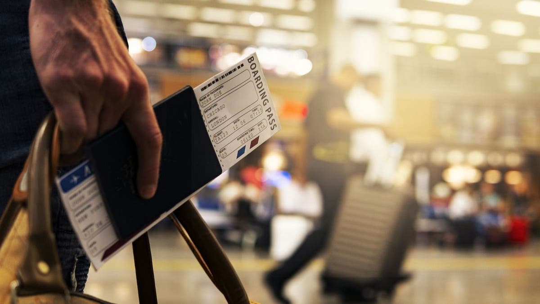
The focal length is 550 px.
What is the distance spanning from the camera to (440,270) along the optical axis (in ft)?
23.2

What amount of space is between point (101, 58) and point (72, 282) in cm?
33

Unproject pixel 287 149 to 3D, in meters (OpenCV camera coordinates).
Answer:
(0.52, -0.07, 16.05)

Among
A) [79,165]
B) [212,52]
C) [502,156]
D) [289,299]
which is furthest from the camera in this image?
[502,156]

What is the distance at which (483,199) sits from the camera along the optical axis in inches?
683

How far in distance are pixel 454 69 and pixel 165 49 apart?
30.8ft

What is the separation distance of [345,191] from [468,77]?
1484cm

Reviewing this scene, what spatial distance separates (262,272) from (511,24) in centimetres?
1069

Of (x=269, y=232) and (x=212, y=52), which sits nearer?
(x=269, y=232)

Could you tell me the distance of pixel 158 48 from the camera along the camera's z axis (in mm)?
15008

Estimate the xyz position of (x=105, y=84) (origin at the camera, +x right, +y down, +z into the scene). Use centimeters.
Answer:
(-16, -6, 53)

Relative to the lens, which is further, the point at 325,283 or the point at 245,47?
the point at 245,47

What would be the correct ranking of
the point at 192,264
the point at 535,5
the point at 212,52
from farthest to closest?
the point at 212,52, the point at 535,5, the point at 192,264

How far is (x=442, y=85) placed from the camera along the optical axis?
1761 centimetres

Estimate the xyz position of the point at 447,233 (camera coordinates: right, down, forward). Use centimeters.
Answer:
(447, 204, 1386)

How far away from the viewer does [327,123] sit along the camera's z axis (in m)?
4.52

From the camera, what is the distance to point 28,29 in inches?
29.0

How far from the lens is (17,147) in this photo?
2.35 feet

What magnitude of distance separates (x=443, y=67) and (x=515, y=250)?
7343 millimetres

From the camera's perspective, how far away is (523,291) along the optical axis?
5203 millimetres

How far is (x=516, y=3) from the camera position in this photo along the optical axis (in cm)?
1201

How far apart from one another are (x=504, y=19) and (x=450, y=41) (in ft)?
7.25
